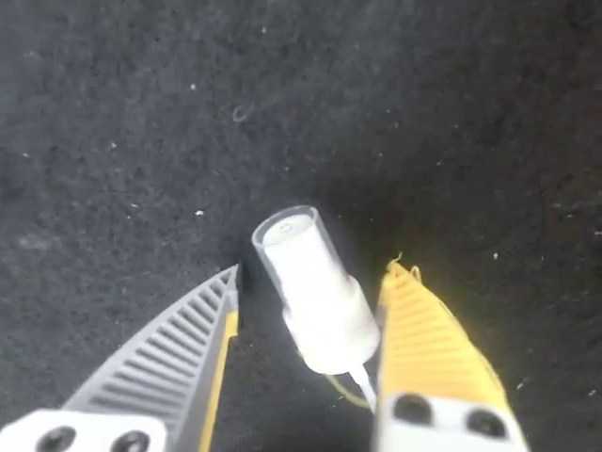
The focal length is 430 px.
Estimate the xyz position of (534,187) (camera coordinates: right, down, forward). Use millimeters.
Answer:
(65, -9, 115)

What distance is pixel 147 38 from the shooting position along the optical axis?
3.91 inches

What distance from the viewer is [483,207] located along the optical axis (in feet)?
0.382

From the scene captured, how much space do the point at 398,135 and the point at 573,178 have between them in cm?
5.0

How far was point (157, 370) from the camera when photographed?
0.299 ft

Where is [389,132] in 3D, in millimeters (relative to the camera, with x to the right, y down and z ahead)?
(25, -22, 107)

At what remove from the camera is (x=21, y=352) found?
14.2cm

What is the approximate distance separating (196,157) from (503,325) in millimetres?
108

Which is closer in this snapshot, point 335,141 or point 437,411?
point 437,411

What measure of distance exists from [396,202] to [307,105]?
0.117 ft

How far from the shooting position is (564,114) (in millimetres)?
107

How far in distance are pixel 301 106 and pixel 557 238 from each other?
0.082 m

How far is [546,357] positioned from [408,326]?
0.074 m

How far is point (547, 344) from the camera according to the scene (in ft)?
0.459

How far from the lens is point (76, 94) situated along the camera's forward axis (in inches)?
4.13

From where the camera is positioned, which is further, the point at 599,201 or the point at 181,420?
the point at 599,201

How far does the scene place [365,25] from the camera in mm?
97

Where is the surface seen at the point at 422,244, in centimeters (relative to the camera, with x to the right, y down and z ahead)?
(3.8, 0.7, 12.2)

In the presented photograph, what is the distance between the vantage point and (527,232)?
0.121 m

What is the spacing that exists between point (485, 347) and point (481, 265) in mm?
34
